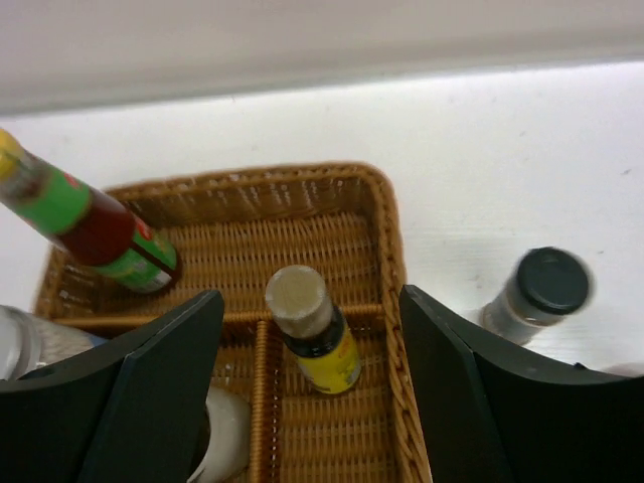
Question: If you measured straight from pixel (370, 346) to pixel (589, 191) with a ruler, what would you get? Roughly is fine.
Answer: 0.25 m

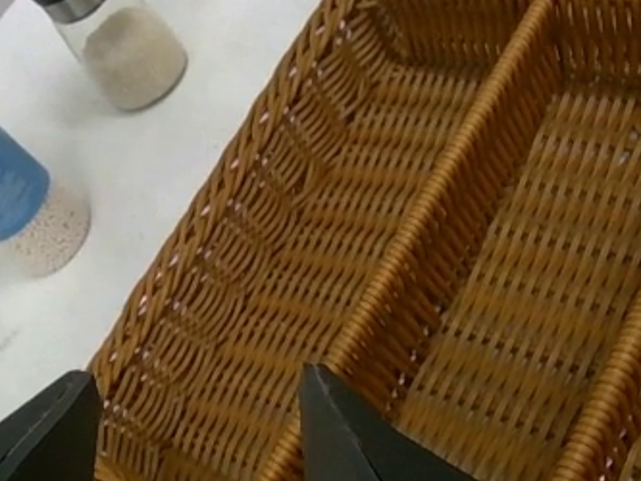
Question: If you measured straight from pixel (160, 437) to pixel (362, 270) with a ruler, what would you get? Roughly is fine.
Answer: 0.12 m

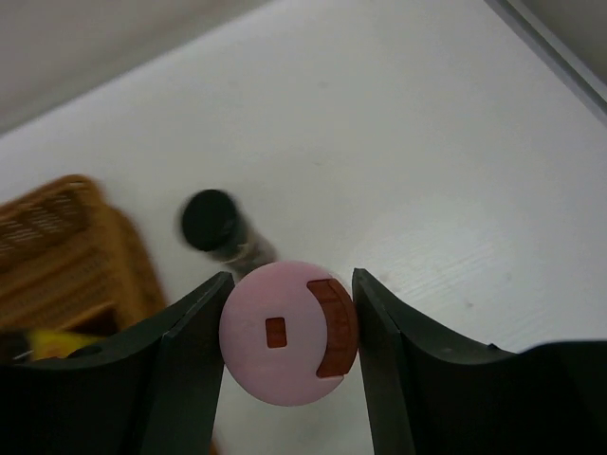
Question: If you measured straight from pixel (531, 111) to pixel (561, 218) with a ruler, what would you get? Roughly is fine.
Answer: 0.10 m

